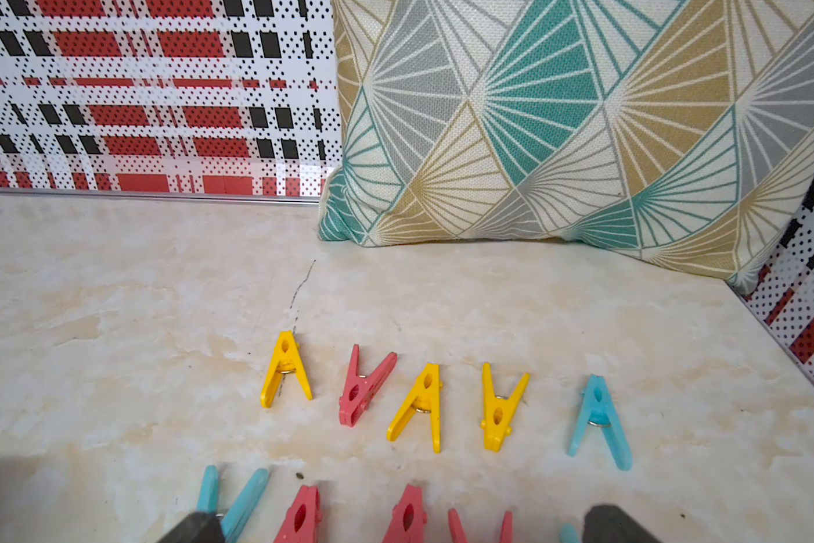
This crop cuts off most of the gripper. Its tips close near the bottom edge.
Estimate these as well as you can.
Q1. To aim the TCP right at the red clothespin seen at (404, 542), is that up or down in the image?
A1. I'd say down.

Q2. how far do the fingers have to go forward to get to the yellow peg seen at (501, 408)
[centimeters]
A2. 12.0 cm forward.

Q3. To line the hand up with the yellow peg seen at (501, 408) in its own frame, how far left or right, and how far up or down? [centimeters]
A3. Move 6.0 cm to the right and 5.8 cm down.

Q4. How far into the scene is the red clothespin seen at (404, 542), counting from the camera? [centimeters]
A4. 17.6 cm, roughly.

